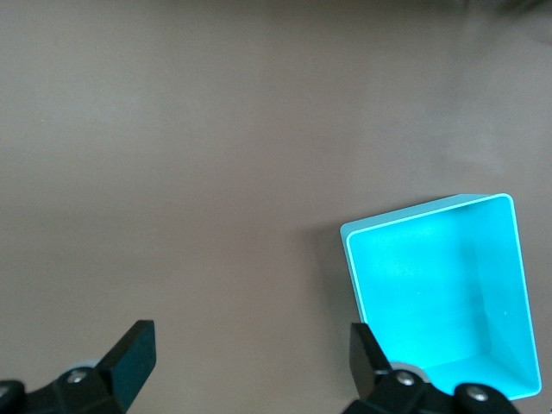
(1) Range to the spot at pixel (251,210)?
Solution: 0.565 meters
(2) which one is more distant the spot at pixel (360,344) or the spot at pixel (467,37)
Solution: The spot at pixel (467,37)
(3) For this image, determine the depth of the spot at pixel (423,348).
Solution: 0.601 meters
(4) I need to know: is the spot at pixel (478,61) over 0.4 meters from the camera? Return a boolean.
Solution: True
